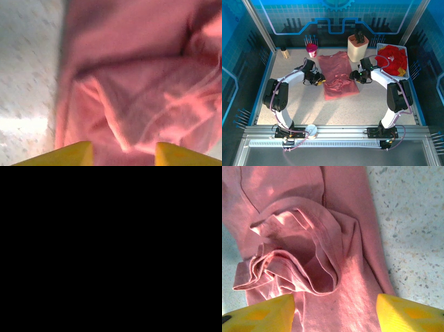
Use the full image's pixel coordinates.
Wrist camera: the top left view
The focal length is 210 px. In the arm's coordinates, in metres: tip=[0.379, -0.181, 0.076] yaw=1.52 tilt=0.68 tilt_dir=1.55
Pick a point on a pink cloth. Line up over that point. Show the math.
Pink cloth: pixel (153, 54)
Where the gripper would land: (68, 100)
Error right in the picture ≈ 0.071 m
Error up in the picture ≈ 0.014 m
Picture right, in the arm's axes = (cos(yaw), sin(yaw)) = (cos(1.52), sin(1.52)) = (0.051, 0.999)
Picture up, in the arm's axes = (-sin(yaw), cos(yaw)) = (-0.999, 0.051)
Move = error right × picture right + error up × picture up = 0.071 × (0.051, 0.999) + 0.014 × (-0.999, 0.051) = (-0.010, 0.072) m
Goal = tip + move = (0.379, -0.181) + (-0.010, 0.072) = (0.369, -0.109) m
Length of the move = √((-0.010)² + 0.072²) = 0.073 m
Lined up before moving (within 0.02 m)? 0.073 ≥ 0.02, so no
